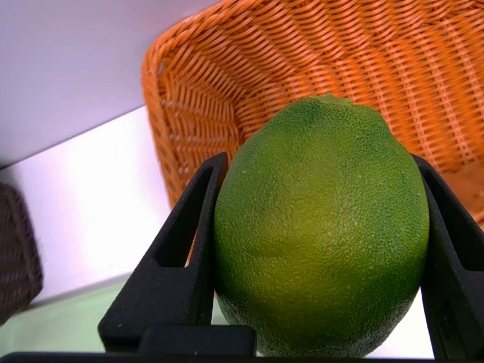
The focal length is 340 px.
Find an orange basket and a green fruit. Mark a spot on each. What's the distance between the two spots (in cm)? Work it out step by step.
Orange basket: pixel (475, 65), depth ≈ 25.8 cm
Green fruit: pixel (322, 226), depth ≈ 7.9 cm
Gap across the image ≈ 17.3 cm
Depth gap = 25.8 - 7.9 = 17.9 cm
Total distance = sqrt(gap across the image^2 + depth gap^2) = sqrt(17.3^2 + 17.9^2) = 24.9 cm
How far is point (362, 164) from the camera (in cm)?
8.5
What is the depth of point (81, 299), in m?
0.349
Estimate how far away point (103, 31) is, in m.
0.230
